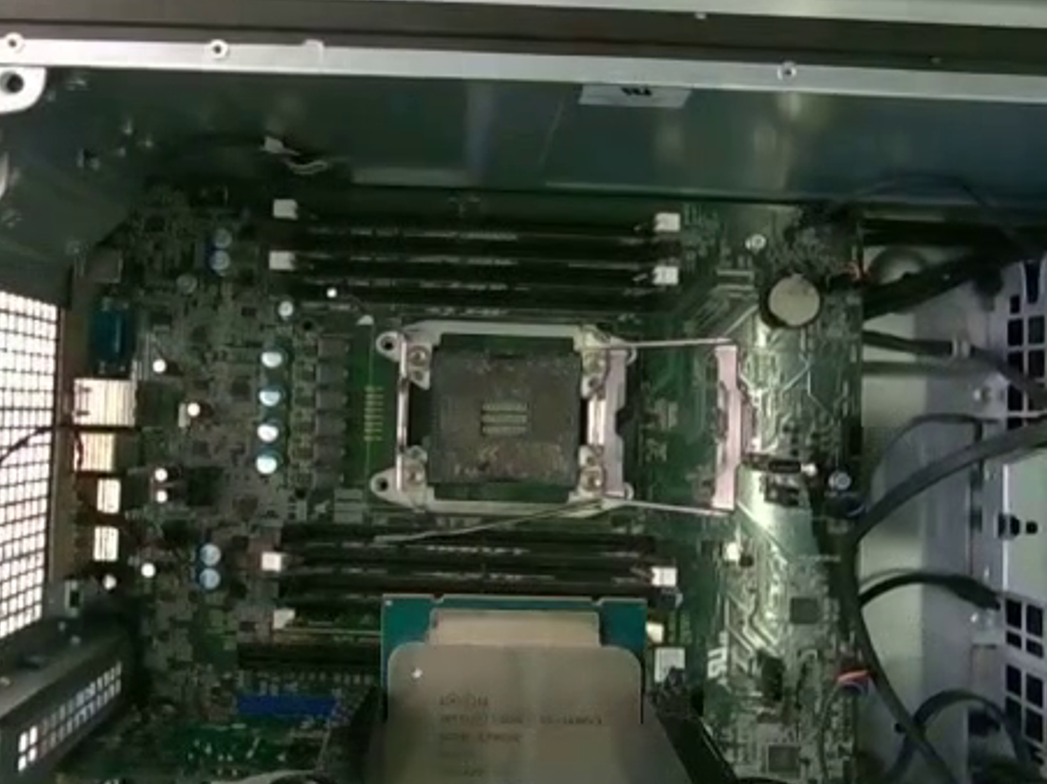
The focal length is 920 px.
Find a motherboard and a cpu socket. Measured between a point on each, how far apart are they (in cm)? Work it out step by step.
Motherboard: at (398, 393), depth ≈ 36.3 cm
Cpu socket: at (504, 409), depth ≈ 36.4 cm
Gap in the image plane ≈ 4.3 cm
Depth gap = 36.4 − 36.3 = 0.1 cm
Distance = √(gap in the image plane² + depth gap²) = √(4.3² + 0.1²) = 4.3 cm
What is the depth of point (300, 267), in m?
0.363
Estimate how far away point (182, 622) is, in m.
0.362
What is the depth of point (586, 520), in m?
0.364
